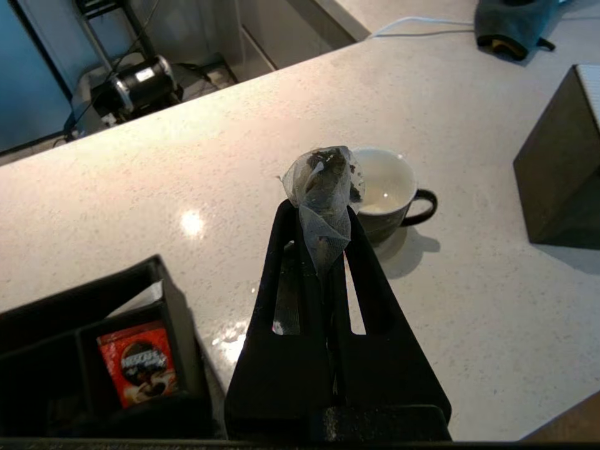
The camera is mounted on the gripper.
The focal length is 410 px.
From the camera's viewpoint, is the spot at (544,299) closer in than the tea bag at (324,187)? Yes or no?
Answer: No.
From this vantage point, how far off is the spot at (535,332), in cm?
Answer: It's 43.8 centimeters away.
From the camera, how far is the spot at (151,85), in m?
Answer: Roughly 1.309 meters.
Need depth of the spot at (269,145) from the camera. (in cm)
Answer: The camera is 58.8 centimeters from the spot at (269,145).
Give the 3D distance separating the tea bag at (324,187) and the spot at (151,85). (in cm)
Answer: Close to 136.1 centimeters.
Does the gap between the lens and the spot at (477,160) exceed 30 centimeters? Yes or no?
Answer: Yes.
